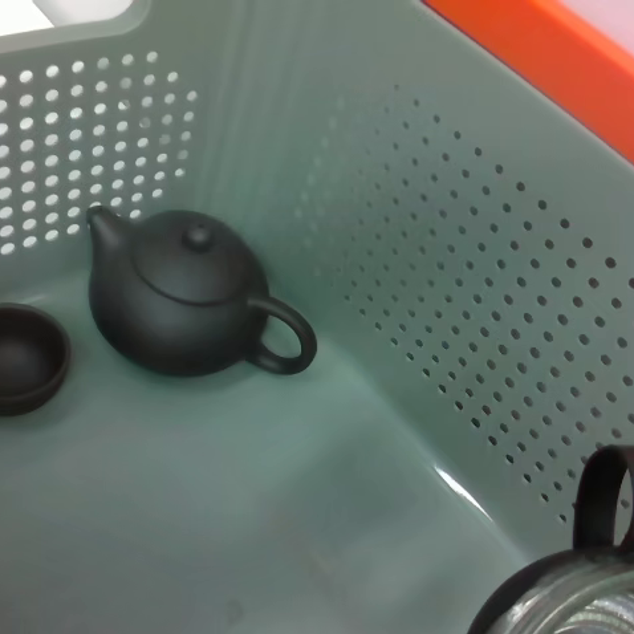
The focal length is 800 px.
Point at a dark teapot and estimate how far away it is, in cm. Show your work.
Pixel: (182, 304)
Opposite edges: (202, 214), (202, 374)
Apparent size = 374 - 214 = 160 px
Actual size ≈ 7.0 cm
Depth = focal length × actual size / apparent size = 800 × 7.0 / 160 = 35.0 cm
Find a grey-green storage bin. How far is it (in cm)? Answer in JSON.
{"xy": [483, 265], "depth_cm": 30.9}
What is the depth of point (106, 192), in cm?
34.5
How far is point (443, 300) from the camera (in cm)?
33.2
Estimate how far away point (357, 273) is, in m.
0.362
